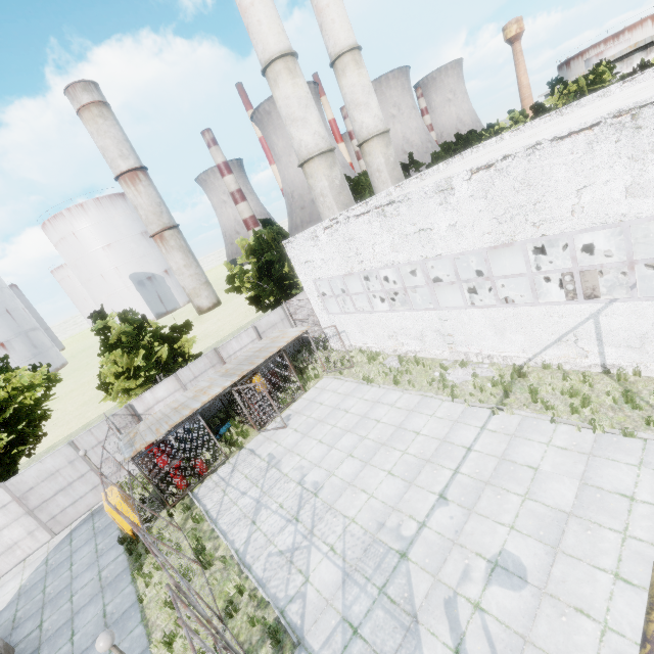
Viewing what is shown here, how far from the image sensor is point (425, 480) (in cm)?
1045

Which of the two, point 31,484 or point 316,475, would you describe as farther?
point 31,484

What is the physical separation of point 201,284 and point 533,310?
62183 mm

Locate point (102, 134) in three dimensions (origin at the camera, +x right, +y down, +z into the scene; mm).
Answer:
(-37641, -32325, 54875)

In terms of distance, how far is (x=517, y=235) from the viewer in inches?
431

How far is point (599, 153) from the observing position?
8578 millimetres

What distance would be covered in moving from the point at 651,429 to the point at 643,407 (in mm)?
914

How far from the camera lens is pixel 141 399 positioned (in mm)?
18766

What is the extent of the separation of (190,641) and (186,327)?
771 inches

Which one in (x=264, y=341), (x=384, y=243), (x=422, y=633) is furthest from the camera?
(x=264, y=341)

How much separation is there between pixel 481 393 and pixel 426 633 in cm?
808

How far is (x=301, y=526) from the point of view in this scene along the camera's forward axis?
35.6ft

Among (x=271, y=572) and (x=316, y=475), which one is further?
(x=316, y=475)

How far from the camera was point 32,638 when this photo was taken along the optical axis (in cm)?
1138

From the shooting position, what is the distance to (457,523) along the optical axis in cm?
886

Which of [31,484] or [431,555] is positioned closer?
[431,555]

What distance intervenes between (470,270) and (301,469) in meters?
13.7

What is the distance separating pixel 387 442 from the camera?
12633 mm

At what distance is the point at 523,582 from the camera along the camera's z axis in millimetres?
7109

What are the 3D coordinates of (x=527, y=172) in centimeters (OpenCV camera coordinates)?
(605, -466, 985)

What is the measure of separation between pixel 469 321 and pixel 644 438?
260 inches

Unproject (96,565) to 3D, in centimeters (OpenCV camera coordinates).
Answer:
(-935, 968, 1327)

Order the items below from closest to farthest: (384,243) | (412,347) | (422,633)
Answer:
1. (422,633)
2. (384,243)
3. (412,347)
